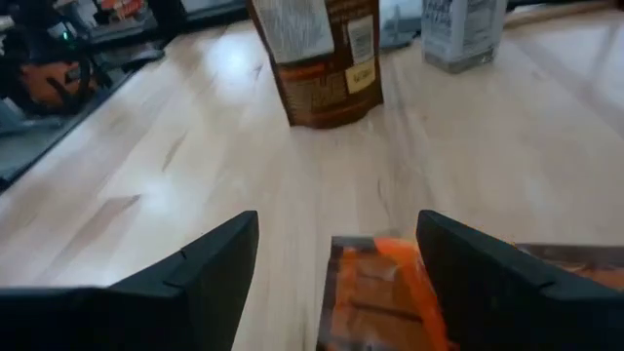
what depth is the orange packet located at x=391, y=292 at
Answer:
10.6 centimeters.
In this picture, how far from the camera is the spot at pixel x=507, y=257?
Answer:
7.0 centimeters.
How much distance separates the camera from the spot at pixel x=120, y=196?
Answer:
20.9 centimeters.
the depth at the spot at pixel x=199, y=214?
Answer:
17.9 centimeters.
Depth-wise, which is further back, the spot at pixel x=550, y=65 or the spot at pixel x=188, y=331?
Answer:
The spot at pixel x=550, y=65.
